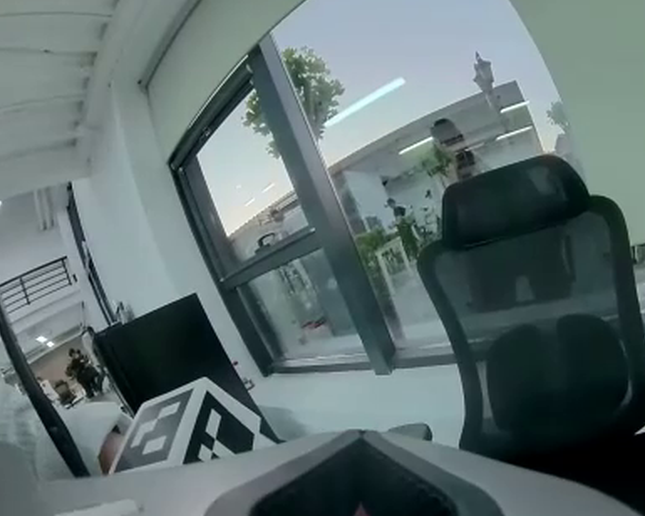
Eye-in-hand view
If I'm looking through this camera, how far away is the spot at pixel column 441, row 428? Use m. Just the number.

0.586

Estimate how far from the lens the spot at pixel column 275, row 146 is. Use m. Just the number.

1.150

Guess how far the spot at pixel column 325, row 406 is from the lens. Use m. Just the number.

0.983

How much distance lies between the spot at pixel column 590, row 364 and the spot at pixel column 275, row 146, point to point? Use m. Just the number.

1.340

Would you say the spot at pixel column 478, row 82 or the spot at pixel column 590, row 364 is farther from the camera?

spot at pixel column 478, row 82

What distance is the spot at pixel column 474, row 230 from the camera at? Use m. Just the number.

0.544

